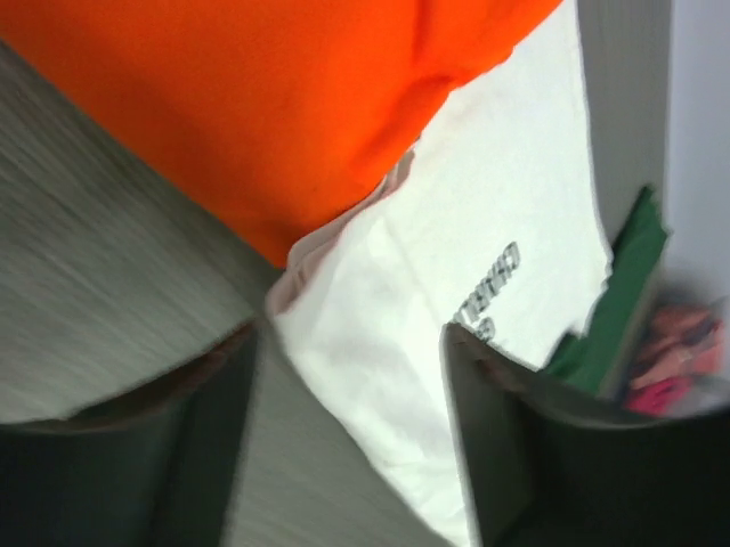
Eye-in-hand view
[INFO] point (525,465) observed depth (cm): 8
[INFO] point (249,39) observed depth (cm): 13
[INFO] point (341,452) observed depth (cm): 31
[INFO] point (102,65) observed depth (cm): 12
